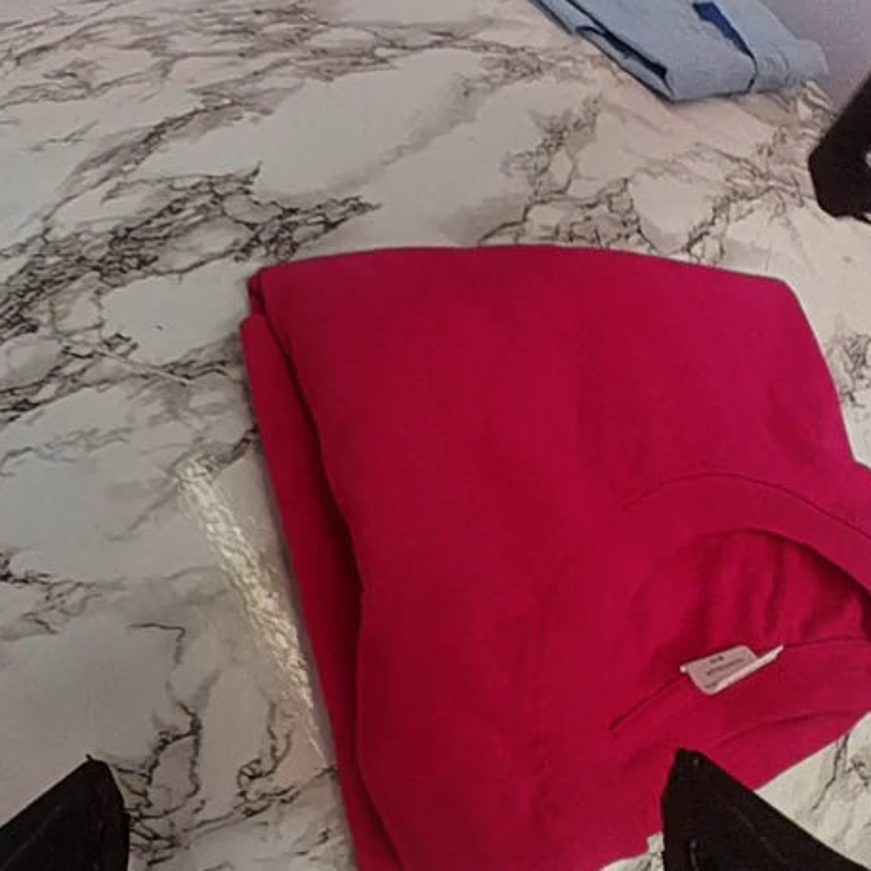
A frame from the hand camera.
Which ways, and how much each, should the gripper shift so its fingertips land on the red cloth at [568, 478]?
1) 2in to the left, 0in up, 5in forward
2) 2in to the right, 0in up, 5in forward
2
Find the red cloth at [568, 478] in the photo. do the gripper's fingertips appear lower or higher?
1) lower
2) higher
1
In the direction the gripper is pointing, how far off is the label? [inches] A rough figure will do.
3in.
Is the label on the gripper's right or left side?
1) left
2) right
2
